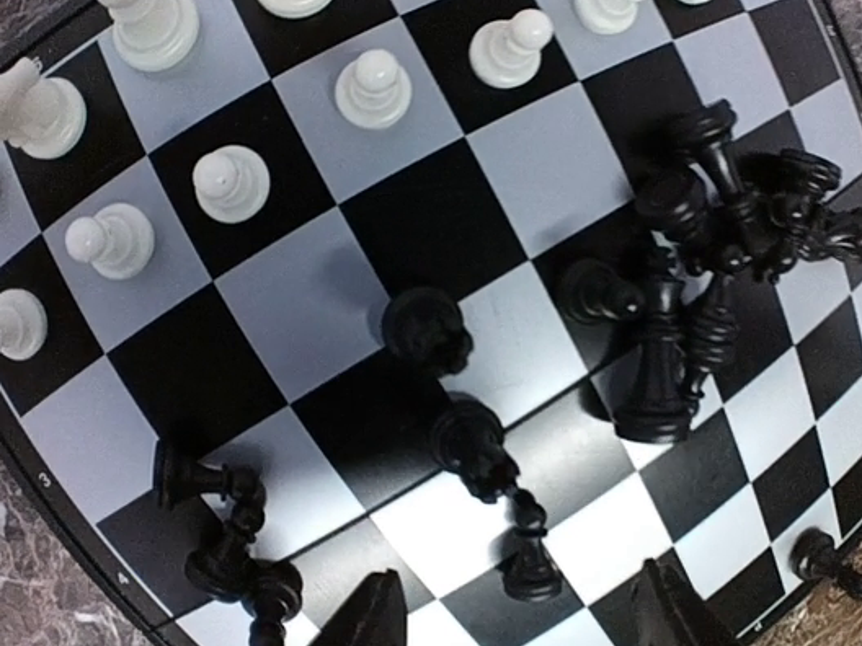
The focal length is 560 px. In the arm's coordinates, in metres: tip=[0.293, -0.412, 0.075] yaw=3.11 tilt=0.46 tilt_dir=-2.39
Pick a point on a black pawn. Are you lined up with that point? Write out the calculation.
Black pawn: at (813, 557)
Where the gripper would land: (466, 505)
Gap right in the image ≈ 0.121 m
Gap up in the image ≈ -0.046 m
Image right, in the arm's axes = (cos(yaw), sin(yaw)) = (cos(3.11), sin(3.11)) = (-1.000, 0.032)
Image up, in the arm's axes = (-sin(yaw), cos(yaw)) = (-0.032, -1.000)
Move = gap right * image right + gap up * image up = 0.121 * (-1.000, 0.032) + (-0.046) * (-0.032, -1.000) = (-0.120, 0.050) m
Target = tip + move = (0.293, -0.412) + (-0.120, 0.050) = (0.173, -0.362) m
Distance to move = sqrt((-0.120)^2 + 0.050^2) = 0.130 m
Lined up (within 0.02 m)? 0.130 >= 0.02, so no
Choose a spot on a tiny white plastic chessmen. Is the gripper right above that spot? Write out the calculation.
Tiny white plastic chessmen: at (115, 240)
Where the gripper would land: (466, 505)
Gap right in the image ≈ -0.072 m
Gap up in the image ≈ 0.067 m
Image right, in the arm's axes = (cos(yaw), sin(yaw)) = (cos(3.11), sin(3.11)) = (-1.000, 0.032)
Image up, in the arm's axes = (-sin(yaw), cos(yaw)) = (-0.032, -1.000)
Move = gap right * image right + gap up * image up = -0.072 * (-1.000, 0.032) + 0.067 * (-0.032, -1.000) = (0.070, -0.069) m
Target = tip + move = (0.293, -0.412) + (0.070, -0.069) = (0.363, -0.481) m
Distance to move = sqrt(0.070^2 + (-0.069)^2) = 0.098 m
Lined up (within 0.02 m)? 0.098 >= 0.02, so no
